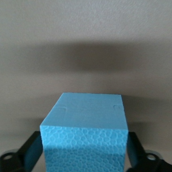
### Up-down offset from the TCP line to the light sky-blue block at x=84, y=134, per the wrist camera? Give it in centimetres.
up by 2.7

